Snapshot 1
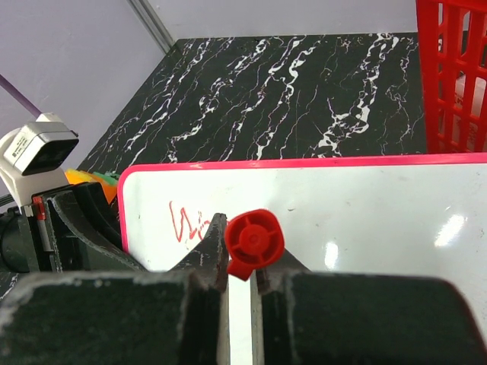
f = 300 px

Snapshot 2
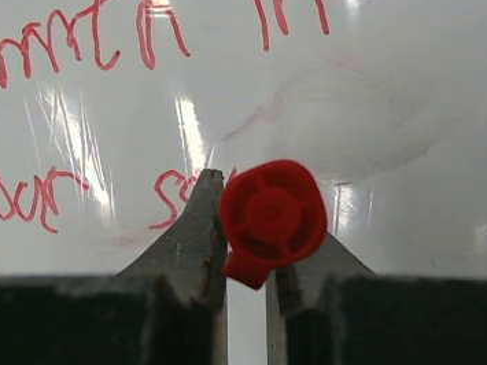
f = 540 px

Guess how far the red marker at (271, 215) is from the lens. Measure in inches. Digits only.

3.1

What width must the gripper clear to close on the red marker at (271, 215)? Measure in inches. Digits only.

0.6

